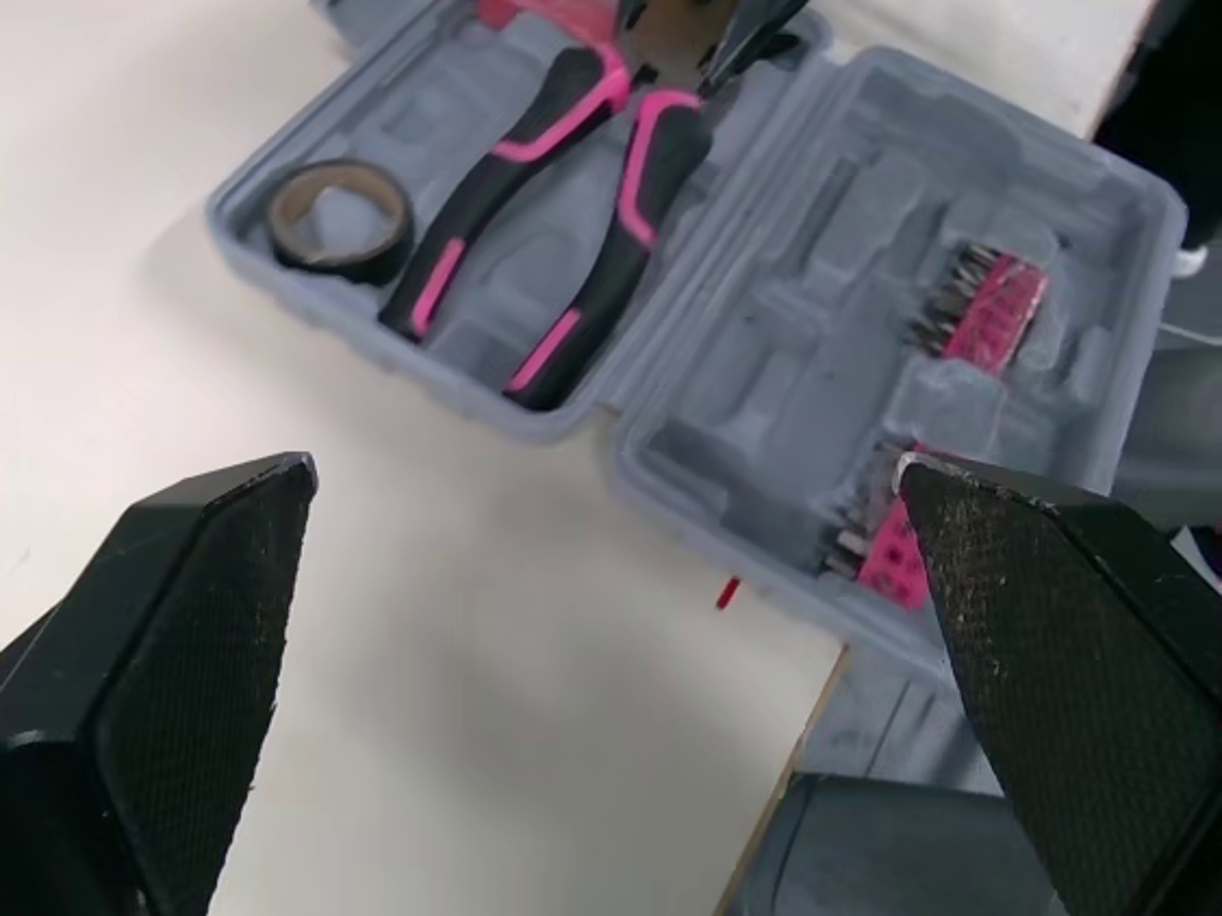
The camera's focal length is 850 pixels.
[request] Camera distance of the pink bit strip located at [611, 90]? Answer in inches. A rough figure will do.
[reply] 9
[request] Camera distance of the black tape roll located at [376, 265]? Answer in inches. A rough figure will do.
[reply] 9
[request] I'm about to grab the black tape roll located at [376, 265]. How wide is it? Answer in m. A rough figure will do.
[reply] 0.04
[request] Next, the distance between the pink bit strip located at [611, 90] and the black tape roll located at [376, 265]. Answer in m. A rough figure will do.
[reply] 0.08
